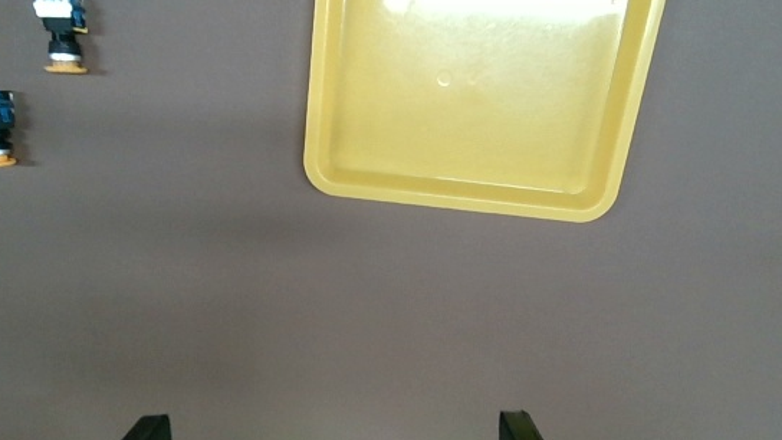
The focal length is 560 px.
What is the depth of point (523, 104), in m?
0.58
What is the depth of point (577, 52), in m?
0.56
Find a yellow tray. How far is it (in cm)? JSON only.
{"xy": [476, 82], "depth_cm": 57.7}
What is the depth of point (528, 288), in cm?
64.4
